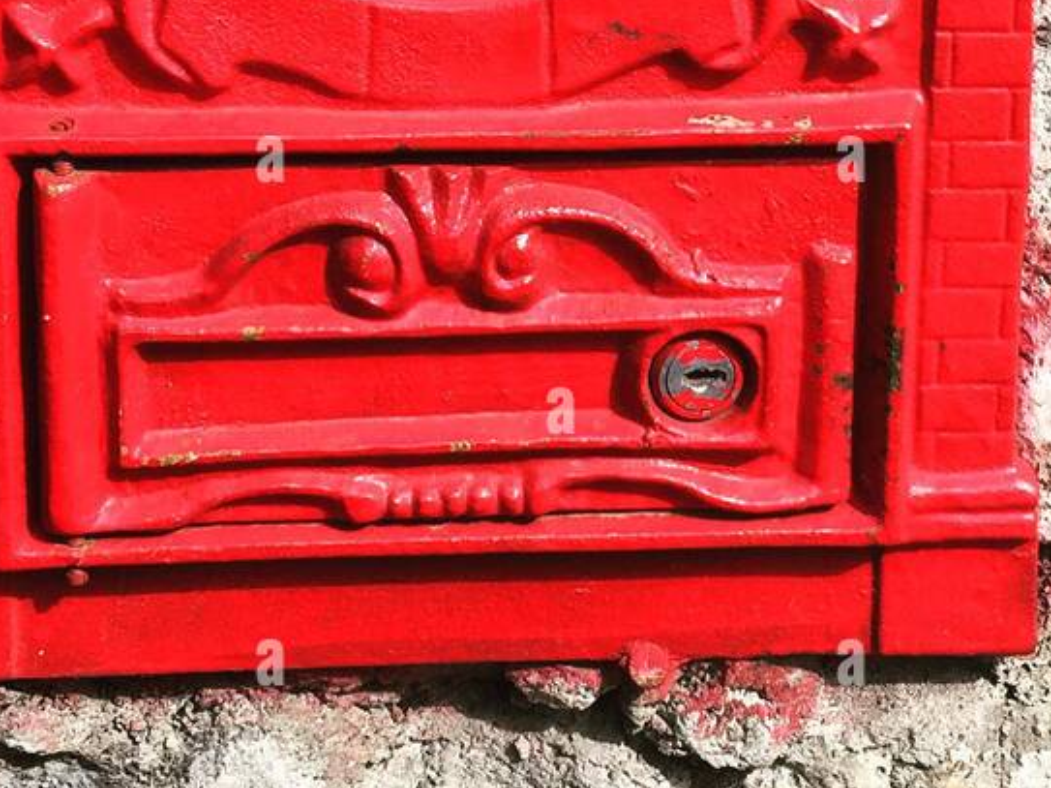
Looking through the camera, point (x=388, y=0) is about 71.4 cm away.
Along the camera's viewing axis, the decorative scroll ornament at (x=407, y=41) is 71.4 cm out.
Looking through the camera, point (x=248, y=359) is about 72.5 cm away.
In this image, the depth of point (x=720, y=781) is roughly 77.2 cm.
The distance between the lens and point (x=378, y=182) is 72.0 cm.
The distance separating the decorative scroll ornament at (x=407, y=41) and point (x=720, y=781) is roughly 19.5 cm.
